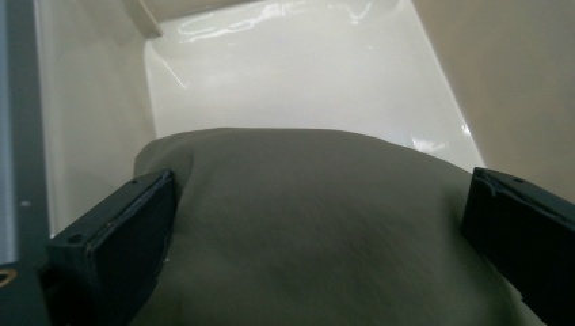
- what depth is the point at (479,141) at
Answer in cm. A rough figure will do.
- Approximately 16 cm
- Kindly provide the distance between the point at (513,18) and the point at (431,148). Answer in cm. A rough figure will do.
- Approximately 7 cm
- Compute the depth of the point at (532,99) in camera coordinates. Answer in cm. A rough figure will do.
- Approximately 13 cm
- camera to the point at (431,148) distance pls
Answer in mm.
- Approximately 169 mm
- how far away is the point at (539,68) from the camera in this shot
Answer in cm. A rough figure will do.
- Approximately 12 cm
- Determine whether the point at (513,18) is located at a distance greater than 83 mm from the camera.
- Yes
